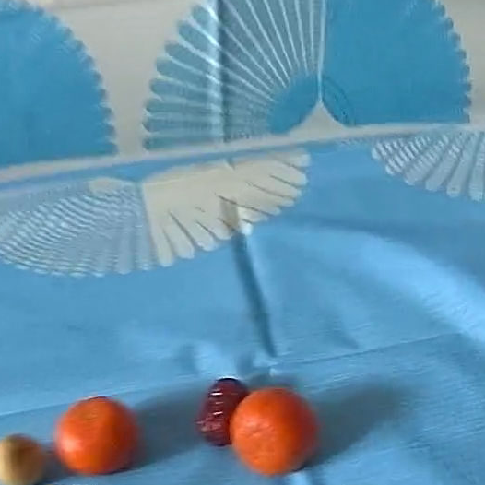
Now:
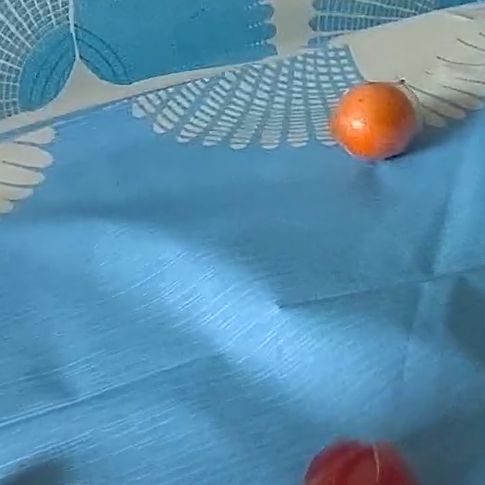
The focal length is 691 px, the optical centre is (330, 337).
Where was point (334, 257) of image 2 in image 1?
out of view
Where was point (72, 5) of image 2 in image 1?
[321, 57]
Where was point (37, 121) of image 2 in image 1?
[285, 144]
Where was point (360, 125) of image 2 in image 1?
out of view
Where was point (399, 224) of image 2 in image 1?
out of view
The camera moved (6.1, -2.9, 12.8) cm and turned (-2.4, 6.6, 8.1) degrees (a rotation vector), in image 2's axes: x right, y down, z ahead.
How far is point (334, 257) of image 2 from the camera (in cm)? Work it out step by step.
Match in image 1: out of view, so can't triangulate
Estimated depth ≈ 25.8 cm
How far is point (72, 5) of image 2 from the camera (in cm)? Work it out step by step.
Match in image 1: (321, 57)
Lens distortion: too large to triangulate
Estimated depth ≈ 36.9 cm
